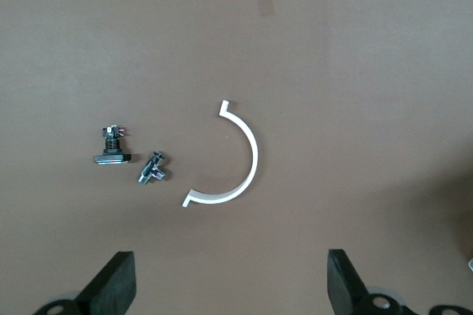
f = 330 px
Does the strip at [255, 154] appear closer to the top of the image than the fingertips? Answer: Yes.
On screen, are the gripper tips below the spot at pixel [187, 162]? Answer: Yes.
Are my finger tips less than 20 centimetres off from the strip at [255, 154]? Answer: No.
